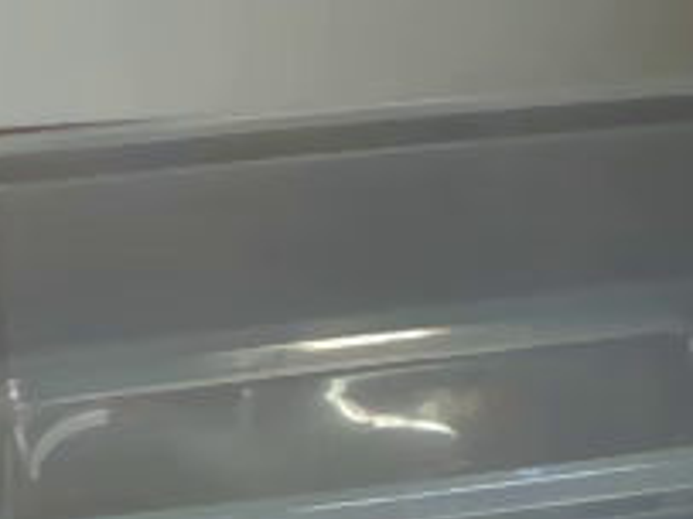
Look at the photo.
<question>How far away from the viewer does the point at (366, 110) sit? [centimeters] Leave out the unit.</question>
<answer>37.4</answer>
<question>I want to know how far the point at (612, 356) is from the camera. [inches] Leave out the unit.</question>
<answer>17.3</answer>
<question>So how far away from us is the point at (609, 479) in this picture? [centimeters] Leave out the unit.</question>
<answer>22.4</answer>
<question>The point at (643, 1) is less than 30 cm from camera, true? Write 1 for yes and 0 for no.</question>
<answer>0</answer>
